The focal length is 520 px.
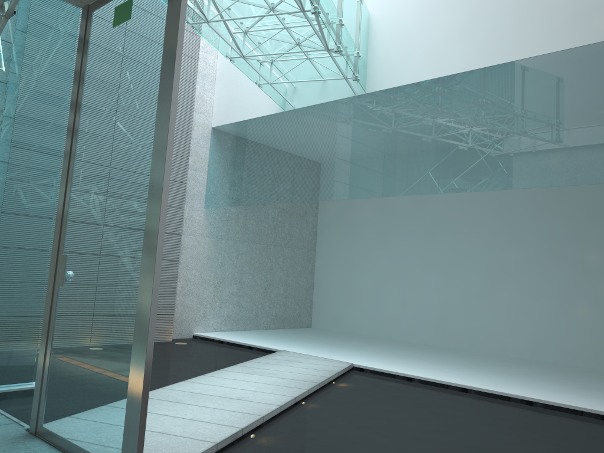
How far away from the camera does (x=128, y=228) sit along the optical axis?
81.3 inches

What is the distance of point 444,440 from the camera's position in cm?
284

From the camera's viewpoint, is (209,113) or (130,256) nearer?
(130,256)

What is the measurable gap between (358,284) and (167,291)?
2.95m

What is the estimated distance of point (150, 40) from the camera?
2.16 meters

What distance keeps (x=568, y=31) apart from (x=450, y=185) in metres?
1.49

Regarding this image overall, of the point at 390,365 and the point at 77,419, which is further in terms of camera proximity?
the point at 390,365

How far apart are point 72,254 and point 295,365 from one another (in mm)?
2698

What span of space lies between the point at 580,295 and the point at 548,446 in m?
3.44

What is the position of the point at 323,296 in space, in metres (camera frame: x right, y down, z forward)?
(0.34, 1.37, 8.15)

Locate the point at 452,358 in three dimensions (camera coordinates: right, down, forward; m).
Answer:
(1.64, 1.64, 5.72)

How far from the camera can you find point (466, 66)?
459cm

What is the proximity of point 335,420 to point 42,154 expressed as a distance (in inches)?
87.5

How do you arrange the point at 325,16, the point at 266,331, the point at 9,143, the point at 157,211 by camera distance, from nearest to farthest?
the point at 157,211 → the point at 9,143 → the point at 325,16 → the point at 266,331

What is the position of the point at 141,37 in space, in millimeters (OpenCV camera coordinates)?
(-677, -722, 2208)

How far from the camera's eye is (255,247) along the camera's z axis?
738 centimetres

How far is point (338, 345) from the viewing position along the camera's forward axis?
622 centimetres

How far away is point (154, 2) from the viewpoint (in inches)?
85.9

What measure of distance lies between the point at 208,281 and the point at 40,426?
4424mm

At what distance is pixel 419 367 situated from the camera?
4.96m

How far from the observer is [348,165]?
208 inches

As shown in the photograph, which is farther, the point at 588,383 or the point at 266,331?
the point at 266,331

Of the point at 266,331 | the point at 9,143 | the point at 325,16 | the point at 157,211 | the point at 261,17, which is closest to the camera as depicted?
the point at 157,211
